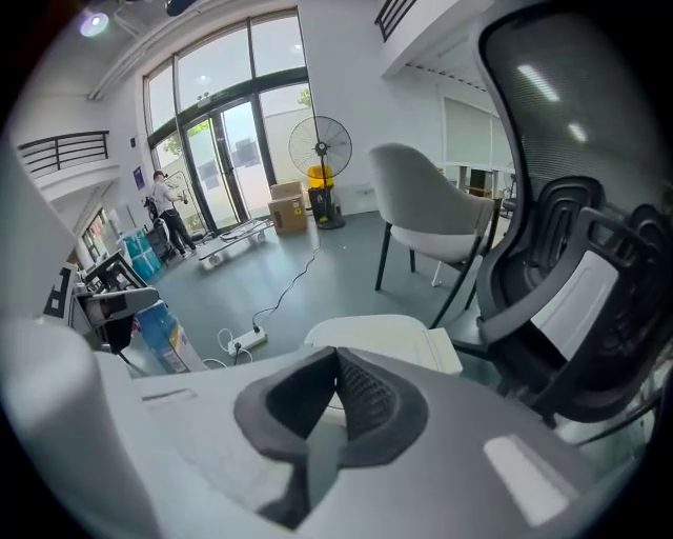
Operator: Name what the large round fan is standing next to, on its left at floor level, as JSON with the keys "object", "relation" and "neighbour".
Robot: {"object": "fan", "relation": "next to", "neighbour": "cardboard boxes"}
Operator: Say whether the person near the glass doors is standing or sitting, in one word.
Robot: Standing
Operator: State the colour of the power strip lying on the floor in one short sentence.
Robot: The power strip is white.
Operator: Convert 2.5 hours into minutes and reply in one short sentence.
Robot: 2.5 hours is 150 minutes.
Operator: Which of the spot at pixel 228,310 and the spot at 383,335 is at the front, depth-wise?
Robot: the spot at 383,335
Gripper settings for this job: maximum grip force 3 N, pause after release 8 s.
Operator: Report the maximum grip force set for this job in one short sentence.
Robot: The maximum grip force is 3 N.
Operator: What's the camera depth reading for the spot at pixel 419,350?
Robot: 28.5 centimeters
